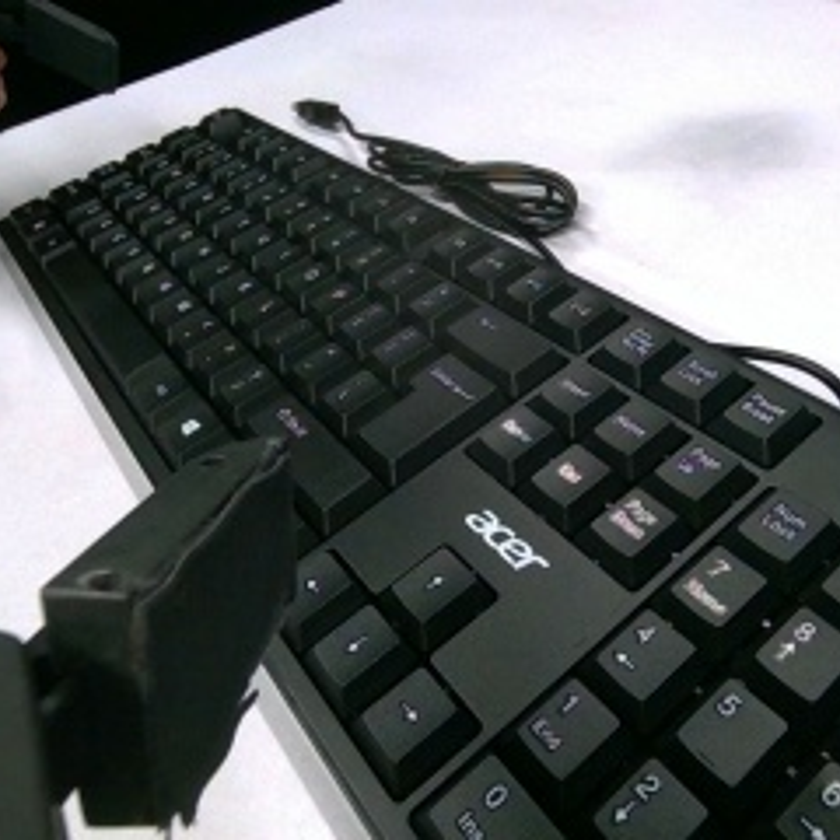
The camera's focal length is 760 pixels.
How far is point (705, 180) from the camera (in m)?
0.288
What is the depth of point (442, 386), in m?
0.196
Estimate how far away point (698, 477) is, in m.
0.159
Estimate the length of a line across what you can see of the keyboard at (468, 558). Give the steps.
Actual span ≈ 12.6 cm
Endpoints: (274, 680), (764, 375)
Span in the image = √((764 - 274)² + (680 - 375)²) = 577 px
